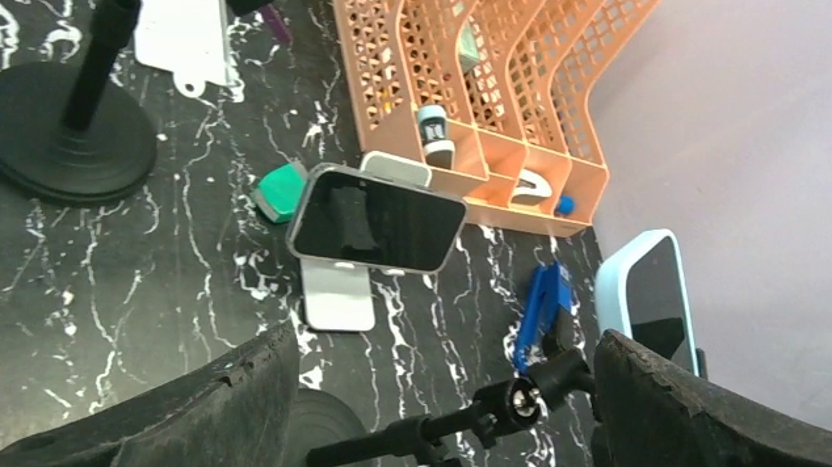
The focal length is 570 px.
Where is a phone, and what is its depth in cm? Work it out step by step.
Position in the image: (373, 222)
Opposite edges: (366, 264), (388, 181)
Span in pixels = sqrt((388 - 366)**2 + (264 - 181)**2) = 86 px
Actual span ~ 7.0 cm
Depth = focal length * actual span / span in pixels = 570 * 7.0 / 86 = 46.4 cm
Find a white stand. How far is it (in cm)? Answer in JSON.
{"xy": [335, 281], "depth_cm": 50.5}
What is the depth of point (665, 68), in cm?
82.0
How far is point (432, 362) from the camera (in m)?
0.55
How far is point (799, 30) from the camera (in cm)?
68.6
